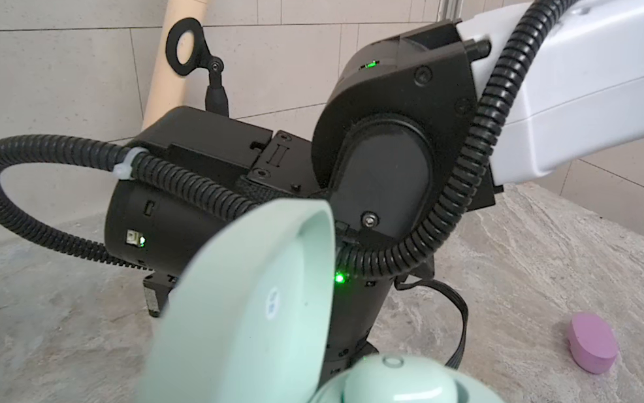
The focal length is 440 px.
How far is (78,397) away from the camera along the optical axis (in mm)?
384

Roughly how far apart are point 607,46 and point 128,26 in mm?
534

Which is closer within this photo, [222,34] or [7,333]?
[7,333]

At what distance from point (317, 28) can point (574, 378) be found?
0.566 metres

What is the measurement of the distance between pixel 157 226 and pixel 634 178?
2.394 feet

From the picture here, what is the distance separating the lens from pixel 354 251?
161mm

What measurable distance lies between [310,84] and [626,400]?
588mm

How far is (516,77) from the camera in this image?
133 mm

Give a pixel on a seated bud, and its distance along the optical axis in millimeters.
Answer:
(398, 393), 80 millimeters

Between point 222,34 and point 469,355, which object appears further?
point 222,34

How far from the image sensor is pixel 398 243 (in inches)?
6.09

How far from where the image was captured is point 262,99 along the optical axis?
688 mm

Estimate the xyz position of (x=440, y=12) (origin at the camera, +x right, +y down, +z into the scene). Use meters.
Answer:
(0.238, -0.352, 0.830)

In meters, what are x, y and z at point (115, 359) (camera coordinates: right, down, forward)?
(-0.164, 0.122, 0.413)

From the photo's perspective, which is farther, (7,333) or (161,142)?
(7,333)

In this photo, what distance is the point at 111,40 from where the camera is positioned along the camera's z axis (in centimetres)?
54.3

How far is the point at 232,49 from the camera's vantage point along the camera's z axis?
628mm

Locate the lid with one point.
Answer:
(240,349)

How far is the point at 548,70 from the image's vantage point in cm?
13.9
